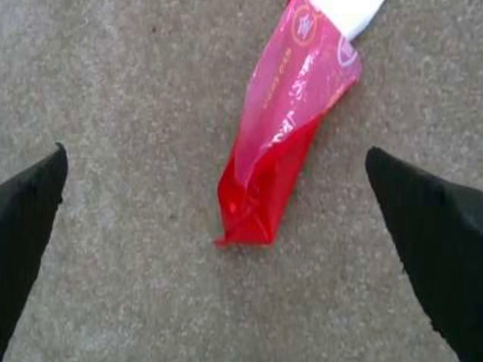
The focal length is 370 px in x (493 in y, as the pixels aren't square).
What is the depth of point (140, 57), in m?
0.315
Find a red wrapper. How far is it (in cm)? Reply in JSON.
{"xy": [308, 66], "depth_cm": 22.0}
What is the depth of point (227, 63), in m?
0.282
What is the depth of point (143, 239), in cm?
28.8
